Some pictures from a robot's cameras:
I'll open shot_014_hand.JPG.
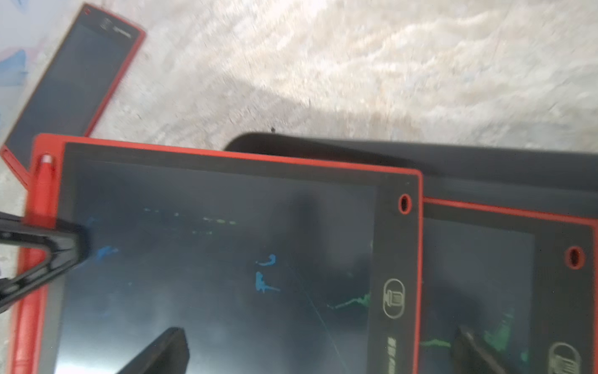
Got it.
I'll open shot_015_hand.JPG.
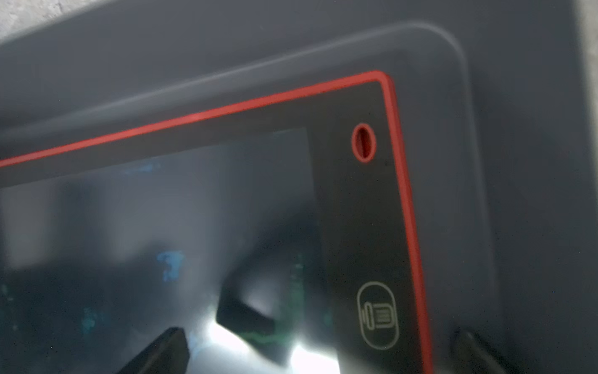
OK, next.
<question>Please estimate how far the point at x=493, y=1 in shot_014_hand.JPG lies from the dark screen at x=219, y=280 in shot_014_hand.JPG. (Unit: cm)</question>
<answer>26.7 cm</answer>
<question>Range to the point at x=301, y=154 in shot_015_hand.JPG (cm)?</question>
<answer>10.8 cm</answer>
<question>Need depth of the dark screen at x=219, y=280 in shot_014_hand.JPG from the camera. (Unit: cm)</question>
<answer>16.4 cm</answer>
